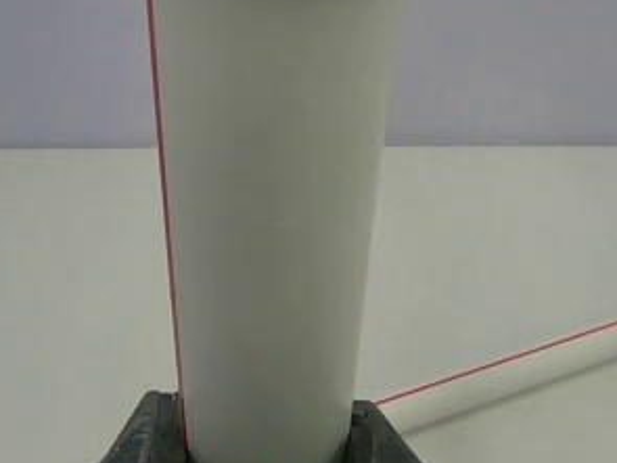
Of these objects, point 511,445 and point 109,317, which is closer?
point 511,445

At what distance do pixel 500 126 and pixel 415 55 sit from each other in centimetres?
10.3

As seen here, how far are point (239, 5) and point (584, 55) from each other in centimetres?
66.2

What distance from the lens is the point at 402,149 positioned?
2.348 ft

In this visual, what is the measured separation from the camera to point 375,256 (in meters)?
0.593

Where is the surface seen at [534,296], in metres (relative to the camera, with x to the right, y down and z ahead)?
(0.154, 0.045, 0.563)

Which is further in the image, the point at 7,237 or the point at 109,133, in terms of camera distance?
the point at 109,133

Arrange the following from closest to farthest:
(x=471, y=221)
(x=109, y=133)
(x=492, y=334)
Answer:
1. (x=492, y=334)
2. (x=471, y=221)
3. (x=109, y=133)

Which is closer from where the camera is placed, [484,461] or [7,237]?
[484,461]

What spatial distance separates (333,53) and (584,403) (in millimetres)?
450

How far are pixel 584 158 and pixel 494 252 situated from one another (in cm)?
16.8

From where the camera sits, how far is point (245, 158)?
0.281 ft

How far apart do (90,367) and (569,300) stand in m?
0.320

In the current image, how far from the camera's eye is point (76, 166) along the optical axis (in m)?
0.680

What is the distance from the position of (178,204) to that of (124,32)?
59.2cm

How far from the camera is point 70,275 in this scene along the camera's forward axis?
1.858ft

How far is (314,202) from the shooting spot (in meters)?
0.090

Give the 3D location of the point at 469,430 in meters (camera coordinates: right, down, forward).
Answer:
(0.092, 0.114, 0.464)

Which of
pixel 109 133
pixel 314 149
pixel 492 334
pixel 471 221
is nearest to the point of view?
pixel 314 149

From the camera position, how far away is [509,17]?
2.181ft

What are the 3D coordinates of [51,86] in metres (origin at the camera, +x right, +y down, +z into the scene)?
(-0.209, -0.116, 0.676)

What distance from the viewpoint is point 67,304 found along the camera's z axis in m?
0.541

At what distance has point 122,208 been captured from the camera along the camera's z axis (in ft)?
2.080
